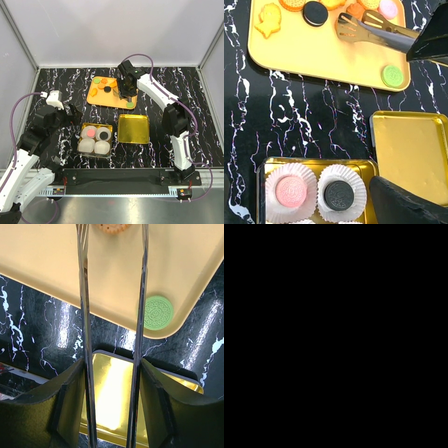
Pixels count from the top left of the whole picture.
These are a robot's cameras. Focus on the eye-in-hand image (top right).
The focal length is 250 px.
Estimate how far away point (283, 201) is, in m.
0.35
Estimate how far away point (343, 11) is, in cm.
47.2
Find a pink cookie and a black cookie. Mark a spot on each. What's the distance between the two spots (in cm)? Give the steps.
Pink cookie: pixel (290, 190), depth: about 35.3 cm
Black cookie: pixel (339, 194), depth: about 36.6 cm
Difference across the image: about 7.1 cm
Depth difference = 36.6 - 35.3 = 1.3 cm
Straight-line distance = sqrt(difference across the image^2 + depth difference^2) = sqrt(7.1^2 + 1.3^2) = 7.2 cm
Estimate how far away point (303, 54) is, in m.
0.43
